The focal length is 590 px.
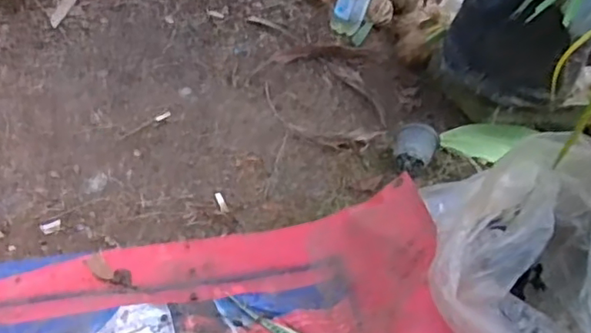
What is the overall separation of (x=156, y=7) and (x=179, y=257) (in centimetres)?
77.2

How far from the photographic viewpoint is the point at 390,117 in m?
1.21

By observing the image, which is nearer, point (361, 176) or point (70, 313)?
point (70, 313)

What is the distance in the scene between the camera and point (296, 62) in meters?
1.34

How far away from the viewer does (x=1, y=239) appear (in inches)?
32.22

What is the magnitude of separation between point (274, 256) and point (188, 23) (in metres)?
0.72

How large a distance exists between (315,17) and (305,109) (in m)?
0.36

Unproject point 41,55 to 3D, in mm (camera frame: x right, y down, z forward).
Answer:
(-549, -240, 1208)

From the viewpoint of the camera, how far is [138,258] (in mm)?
849

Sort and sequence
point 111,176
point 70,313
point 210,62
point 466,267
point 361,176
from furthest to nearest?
point 210,62 > point 361,176 > point 111,176 > point 70,313 > point 466,267

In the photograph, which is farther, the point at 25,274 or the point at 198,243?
the point at 198,243

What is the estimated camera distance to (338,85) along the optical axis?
128.6 cm

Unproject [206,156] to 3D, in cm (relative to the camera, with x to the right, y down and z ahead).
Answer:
(-16.7, -1.8, 105.9)

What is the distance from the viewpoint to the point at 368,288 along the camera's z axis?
2.663ft

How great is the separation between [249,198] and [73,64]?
0.53 m

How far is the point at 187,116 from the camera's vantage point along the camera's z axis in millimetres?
1137

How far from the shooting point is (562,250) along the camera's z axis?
79.0 cm

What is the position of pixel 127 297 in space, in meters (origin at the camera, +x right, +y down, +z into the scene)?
(-0.239, 0.185, 0.789)

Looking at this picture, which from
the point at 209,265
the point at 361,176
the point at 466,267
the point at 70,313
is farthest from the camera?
the point at 361,176

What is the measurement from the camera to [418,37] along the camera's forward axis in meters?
1.37

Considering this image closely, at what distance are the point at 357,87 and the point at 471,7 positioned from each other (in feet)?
0.80

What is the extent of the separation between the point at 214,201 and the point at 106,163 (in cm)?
21.0

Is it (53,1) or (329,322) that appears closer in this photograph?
(329,322)
